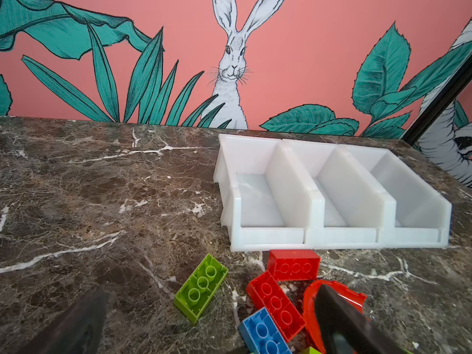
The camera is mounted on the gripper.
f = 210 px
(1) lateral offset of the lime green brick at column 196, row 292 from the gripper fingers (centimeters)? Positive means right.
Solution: -1.1
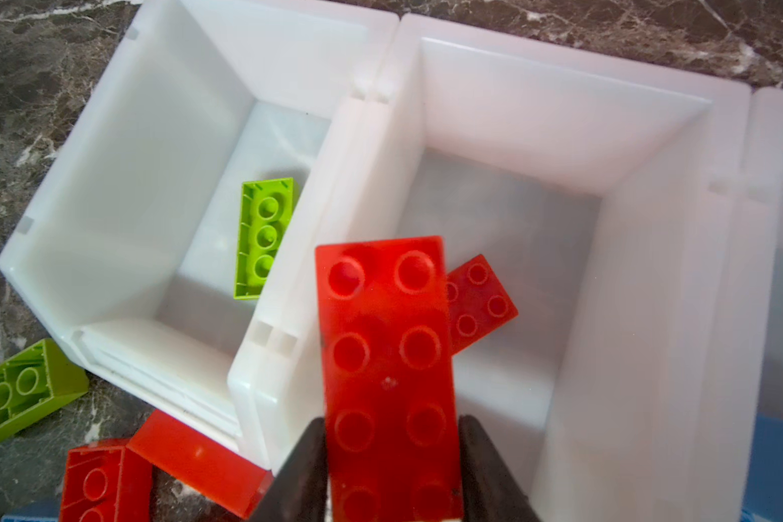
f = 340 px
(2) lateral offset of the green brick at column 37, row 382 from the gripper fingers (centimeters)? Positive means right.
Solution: -18.8
